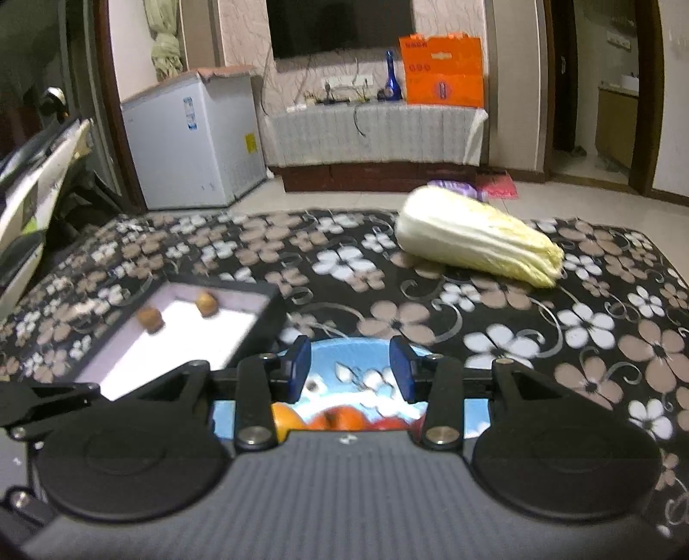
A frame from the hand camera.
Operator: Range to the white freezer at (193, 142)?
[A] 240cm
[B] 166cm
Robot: [B]
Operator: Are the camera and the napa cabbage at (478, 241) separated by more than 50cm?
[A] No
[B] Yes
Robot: [A]
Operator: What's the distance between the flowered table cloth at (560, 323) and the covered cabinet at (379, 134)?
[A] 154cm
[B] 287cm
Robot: [A]
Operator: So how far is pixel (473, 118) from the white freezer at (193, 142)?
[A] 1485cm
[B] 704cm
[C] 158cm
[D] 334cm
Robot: [C]
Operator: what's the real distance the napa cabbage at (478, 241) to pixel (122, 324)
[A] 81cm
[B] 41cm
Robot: [B]
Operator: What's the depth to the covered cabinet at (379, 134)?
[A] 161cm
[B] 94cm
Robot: [A]
